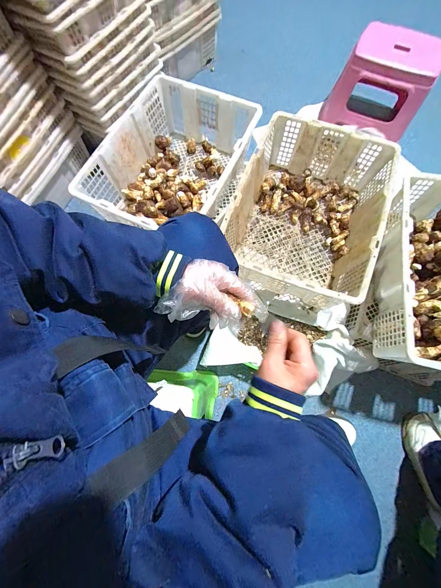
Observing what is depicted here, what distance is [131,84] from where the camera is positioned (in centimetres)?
85.2

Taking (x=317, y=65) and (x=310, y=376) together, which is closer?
(x=310, y=376)

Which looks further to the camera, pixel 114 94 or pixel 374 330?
pixel 114 94

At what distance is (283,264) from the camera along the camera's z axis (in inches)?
27.54

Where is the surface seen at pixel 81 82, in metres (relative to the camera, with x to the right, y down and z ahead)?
(-0.417, -0.635, 0.737)

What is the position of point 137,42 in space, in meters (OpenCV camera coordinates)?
(-0.269, -0.819, 0.798)

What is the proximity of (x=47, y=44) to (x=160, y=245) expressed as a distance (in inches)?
32.31

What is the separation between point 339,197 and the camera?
0.747m

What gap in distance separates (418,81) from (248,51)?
2.946 feet

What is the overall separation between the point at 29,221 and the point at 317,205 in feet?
2.197

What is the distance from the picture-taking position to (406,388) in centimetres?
73.0

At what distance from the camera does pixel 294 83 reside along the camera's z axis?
5.276 ft

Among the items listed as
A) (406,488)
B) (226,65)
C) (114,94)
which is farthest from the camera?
(226,65)

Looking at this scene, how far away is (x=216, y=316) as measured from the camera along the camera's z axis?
343 mm

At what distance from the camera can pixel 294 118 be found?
26.86 inches

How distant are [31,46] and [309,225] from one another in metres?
0.954

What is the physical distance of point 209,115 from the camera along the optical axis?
2.494 ft

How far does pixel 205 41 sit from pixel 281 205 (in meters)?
0.957

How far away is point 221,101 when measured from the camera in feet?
2.307

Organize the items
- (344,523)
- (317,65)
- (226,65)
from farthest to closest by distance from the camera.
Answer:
(317,65)
(226,65)
(344,523)

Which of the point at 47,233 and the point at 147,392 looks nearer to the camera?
the point at 47,233

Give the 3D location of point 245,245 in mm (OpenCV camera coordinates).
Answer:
(75, -146, 733)

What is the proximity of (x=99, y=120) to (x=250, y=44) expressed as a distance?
1015 mm
